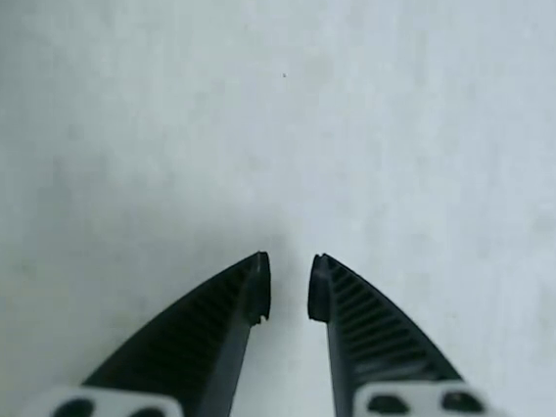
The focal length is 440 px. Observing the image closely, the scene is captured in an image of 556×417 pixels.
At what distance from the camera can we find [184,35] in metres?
0.149

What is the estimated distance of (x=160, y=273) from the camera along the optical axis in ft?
0.466

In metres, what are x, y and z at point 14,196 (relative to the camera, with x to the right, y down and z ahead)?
(-0.082, -0.004, 0.142)

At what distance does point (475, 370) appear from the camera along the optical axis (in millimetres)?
147

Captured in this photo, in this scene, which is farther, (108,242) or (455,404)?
(108,242)

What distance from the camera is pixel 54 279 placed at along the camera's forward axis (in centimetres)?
14.0

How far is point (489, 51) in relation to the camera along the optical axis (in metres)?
0.153

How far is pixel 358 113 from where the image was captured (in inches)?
5.88

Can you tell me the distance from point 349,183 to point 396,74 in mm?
42

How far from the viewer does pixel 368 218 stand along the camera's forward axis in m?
0.147

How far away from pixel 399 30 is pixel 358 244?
0.076 meters

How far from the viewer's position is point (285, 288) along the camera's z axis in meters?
0.146

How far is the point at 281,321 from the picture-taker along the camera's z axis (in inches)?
5.72

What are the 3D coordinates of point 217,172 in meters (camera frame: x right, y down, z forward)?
(-0.020, -0.012, 0.146)

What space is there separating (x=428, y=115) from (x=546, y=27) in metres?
0.056

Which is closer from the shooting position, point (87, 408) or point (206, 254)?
point (87, 408)

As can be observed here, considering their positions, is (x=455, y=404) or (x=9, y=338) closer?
(x=455, y=404)

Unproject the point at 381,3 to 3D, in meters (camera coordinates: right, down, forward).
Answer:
(0.036, -0.072, 0.153)

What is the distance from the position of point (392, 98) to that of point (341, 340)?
0.090 m

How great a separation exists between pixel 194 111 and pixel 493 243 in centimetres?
11.0

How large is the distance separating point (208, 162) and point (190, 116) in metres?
0.017
